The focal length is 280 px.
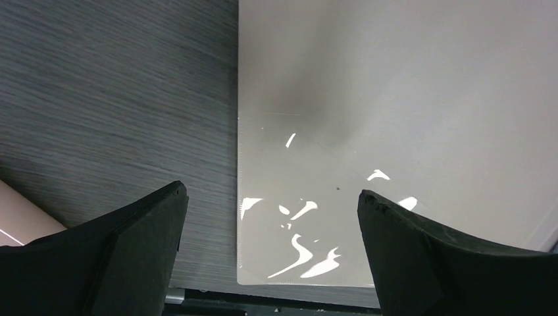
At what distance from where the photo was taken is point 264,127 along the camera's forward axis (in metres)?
0.19

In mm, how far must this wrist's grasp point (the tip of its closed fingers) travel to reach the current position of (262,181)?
62

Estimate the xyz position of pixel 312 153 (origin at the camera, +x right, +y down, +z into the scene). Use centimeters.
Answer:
(2.4, -0.4, 20.7)

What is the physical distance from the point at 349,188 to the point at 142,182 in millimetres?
155

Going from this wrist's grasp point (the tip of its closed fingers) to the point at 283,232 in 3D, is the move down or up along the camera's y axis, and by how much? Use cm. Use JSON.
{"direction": "down", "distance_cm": 4.5}

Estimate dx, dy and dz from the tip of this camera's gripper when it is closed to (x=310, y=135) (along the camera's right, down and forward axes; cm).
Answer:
(2.5, -3.5, 4.8)

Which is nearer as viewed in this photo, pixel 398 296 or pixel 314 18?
pixel 398 296

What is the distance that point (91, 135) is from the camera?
16.6cm

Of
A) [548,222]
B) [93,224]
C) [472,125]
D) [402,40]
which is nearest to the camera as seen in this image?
[93,224]

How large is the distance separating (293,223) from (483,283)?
18.6 cm

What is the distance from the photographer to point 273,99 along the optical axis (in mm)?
178

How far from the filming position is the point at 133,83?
156 mm

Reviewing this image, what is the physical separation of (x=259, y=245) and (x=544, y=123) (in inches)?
10.45

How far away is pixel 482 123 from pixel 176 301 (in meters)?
0.31

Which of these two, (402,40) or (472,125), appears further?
(472,125)

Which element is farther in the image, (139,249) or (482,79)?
(482,79)

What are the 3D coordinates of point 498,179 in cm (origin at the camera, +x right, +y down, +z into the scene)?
(20.5, 1.9, 26.3)

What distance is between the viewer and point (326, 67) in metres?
0.17

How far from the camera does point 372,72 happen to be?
18.2cm

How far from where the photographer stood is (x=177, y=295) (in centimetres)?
26.0

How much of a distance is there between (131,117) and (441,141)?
0.23 metres

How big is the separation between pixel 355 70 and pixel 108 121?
0.15 meters

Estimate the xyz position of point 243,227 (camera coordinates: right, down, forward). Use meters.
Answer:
(-0.029, 0.056, 0.232)

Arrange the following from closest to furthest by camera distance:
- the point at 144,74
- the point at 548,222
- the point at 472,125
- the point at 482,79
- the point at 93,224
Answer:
the point at 93,224, the point at 144,74, the point at 482,79, the point at 472,125, the point at 548,222

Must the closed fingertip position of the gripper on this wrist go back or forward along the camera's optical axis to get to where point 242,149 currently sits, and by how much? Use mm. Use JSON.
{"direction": "forward", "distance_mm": 43}

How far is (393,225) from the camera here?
10.5 centimetres

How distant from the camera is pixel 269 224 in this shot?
0.24 metres
